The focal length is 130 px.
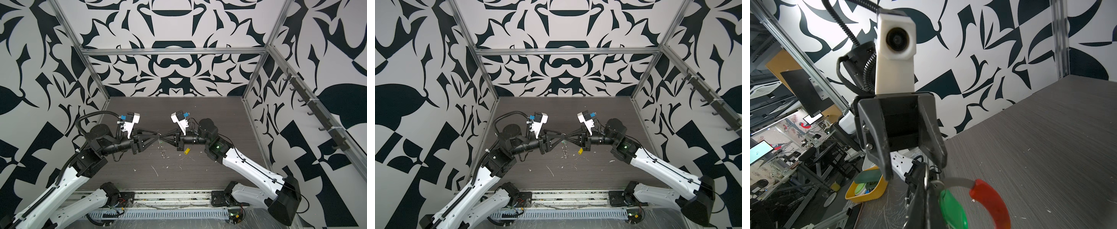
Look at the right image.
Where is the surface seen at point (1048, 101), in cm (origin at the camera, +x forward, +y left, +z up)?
(54.0, -52.2, 5.6)

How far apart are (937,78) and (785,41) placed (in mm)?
655

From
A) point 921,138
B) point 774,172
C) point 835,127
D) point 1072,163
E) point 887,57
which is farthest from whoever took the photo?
point 774,172

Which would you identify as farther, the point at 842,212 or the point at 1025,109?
the point at 842,212

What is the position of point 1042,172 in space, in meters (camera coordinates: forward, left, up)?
(0.366, -0.337, -0.151)

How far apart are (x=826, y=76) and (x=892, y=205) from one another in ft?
2.064

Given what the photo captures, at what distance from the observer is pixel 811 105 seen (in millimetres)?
628

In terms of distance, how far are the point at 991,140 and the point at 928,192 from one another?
1.781ft

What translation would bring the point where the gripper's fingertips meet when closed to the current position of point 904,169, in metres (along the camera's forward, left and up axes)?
(0.339, 0.069, -0.119)

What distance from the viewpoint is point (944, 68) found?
61.9cm

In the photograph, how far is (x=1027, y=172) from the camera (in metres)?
0.386

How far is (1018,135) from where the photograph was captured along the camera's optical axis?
1.617ft

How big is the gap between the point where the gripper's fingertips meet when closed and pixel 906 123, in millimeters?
87

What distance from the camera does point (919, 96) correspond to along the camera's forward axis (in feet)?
0.506

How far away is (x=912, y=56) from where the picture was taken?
14.0 cm

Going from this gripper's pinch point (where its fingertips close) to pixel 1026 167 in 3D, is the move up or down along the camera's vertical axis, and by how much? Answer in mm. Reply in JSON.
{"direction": "down", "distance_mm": 101}

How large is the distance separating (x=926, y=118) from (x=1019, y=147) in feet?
1.580

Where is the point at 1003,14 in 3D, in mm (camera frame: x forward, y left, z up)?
(539, -328, 401)

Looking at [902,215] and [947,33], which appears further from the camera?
[947,33]

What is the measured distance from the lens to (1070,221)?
277mm

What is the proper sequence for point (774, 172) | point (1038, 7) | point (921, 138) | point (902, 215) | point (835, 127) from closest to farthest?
point (921, 138) → point (835, 127) → point (902, 215) → point (1038, 7) → point (774, 172)

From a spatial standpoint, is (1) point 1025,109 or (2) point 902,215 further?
(1) point 1025,109

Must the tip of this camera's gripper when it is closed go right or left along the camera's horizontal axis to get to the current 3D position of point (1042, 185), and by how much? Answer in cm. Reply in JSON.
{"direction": "right", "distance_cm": 31.8}

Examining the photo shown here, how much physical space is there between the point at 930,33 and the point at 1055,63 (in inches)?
24.71

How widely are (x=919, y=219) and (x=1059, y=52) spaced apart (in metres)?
0.880

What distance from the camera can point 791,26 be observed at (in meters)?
0.526

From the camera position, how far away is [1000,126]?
0.575 meters
